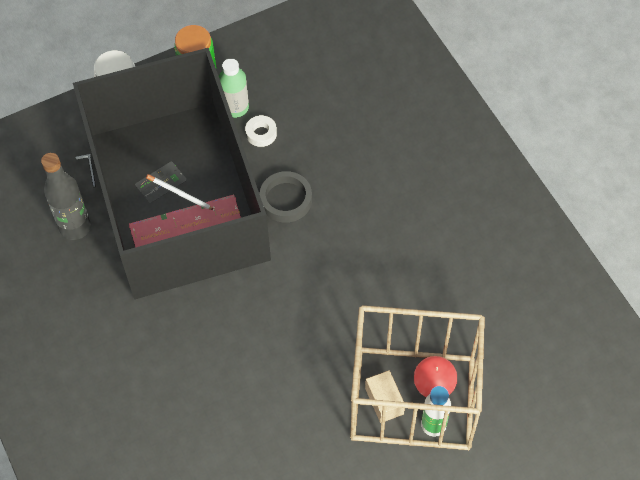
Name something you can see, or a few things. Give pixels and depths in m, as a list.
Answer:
- box [384, 391]: 2.126 m
- bottle [234, 87]: 2.374 m

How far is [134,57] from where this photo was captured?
365.5cm

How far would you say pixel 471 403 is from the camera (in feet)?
6.850

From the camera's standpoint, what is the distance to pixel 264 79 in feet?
8.207

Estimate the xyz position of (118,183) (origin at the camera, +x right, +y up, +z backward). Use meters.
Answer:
(-0.386, 0.108, -2.384)

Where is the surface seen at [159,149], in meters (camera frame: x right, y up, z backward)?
(-0.312, 0.176, -2.420)

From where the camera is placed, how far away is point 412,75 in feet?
8.208

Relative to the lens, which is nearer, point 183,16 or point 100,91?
point 100,91

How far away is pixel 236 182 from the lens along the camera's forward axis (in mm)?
2382

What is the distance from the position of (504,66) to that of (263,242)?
5.283 feet

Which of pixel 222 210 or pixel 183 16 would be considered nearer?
pixel 222 210

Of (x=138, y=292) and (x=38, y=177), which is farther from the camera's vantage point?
(x=38, y=177)

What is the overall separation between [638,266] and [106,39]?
5.463ft

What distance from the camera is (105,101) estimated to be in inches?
92.89

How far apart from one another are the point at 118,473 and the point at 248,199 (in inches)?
21.90

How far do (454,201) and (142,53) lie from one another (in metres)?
1.590

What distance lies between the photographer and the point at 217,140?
242.9cm

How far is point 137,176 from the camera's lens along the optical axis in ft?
7.845
